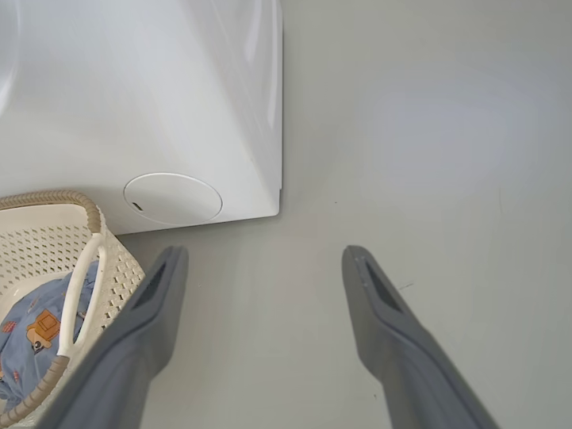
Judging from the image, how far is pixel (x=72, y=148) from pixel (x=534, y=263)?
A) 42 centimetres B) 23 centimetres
A)

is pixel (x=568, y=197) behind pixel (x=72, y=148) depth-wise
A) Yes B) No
A)

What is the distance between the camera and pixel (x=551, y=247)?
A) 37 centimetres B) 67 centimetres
A)

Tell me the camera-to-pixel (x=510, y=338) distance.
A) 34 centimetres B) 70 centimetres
A)

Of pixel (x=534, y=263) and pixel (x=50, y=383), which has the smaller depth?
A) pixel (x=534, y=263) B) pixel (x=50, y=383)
B)

